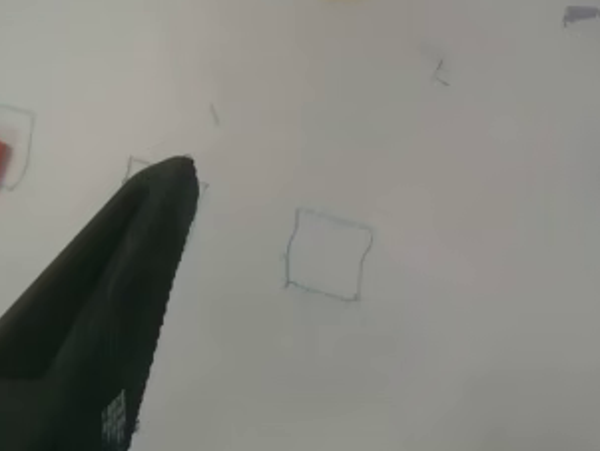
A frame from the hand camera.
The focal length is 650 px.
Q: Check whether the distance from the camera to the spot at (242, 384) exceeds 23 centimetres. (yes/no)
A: yes
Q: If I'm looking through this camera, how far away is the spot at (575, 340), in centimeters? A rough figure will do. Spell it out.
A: thirty-nine centimetres
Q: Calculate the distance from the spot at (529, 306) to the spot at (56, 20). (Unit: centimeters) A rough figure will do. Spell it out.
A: thirty-six centimetres
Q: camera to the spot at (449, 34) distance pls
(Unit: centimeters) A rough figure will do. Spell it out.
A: forty-two centimetres
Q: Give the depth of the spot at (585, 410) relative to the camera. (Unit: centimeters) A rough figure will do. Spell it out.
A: thirty-nine centimetres
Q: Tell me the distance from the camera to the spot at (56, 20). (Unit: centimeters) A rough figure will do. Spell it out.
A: forty-four centimetres
